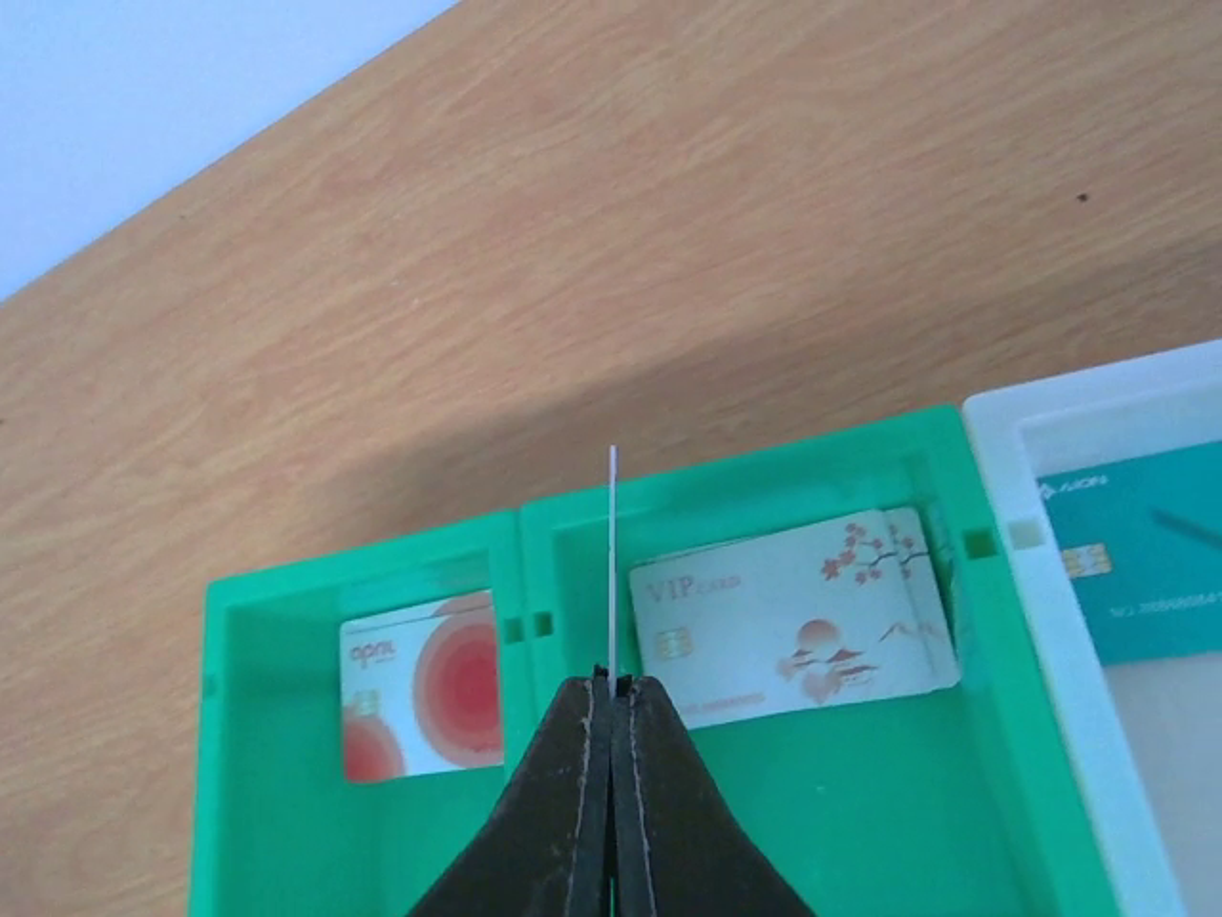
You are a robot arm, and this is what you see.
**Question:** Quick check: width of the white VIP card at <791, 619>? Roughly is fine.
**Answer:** 5 cm.

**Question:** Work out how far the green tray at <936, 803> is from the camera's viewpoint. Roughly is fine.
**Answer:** 22 cm.

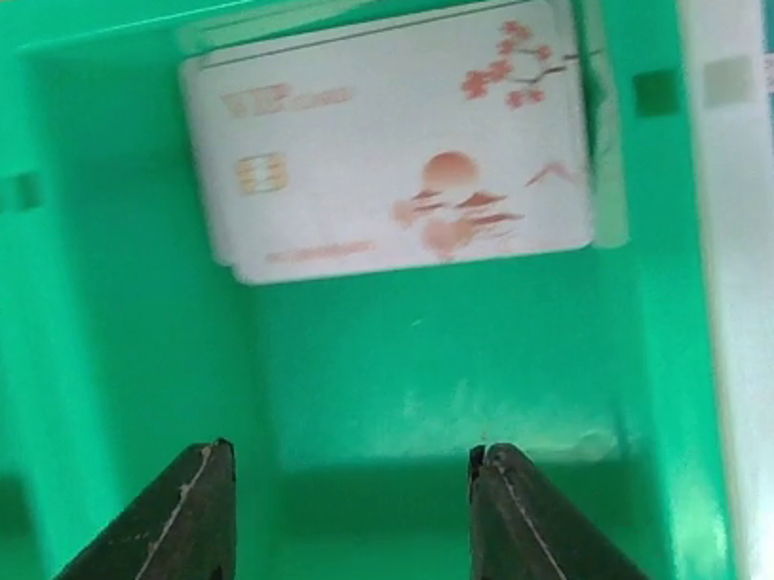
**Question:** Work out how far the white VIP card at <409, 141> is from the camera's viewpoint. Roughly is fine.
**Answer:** 17 cm.

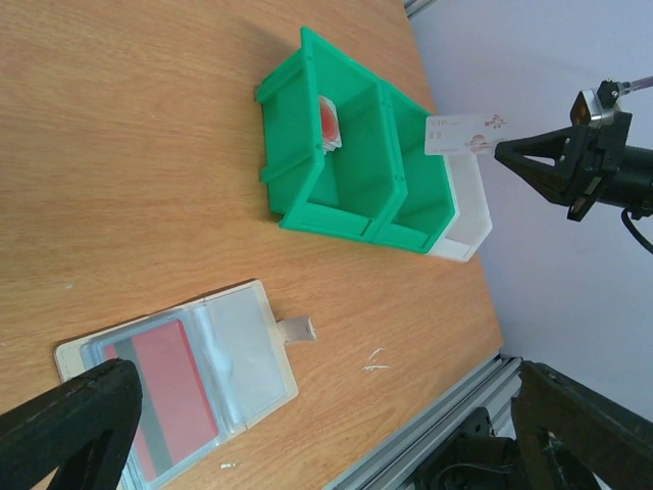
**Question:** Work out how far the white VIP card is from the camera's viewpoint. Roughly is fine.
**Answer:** 43 cm.

